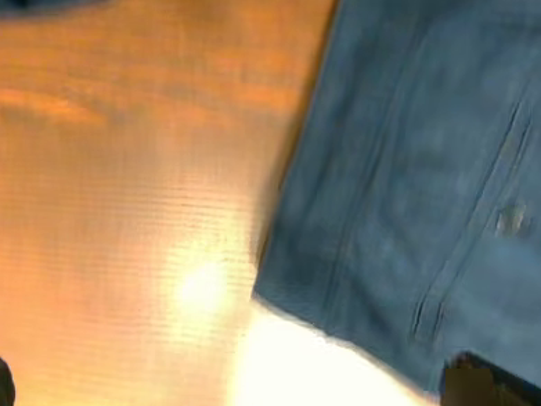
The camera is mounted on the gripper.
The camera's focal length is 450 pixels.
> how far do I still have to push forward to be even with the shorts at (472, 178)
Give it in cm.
14 cm
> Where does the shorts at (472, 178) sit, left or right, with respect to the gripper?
right
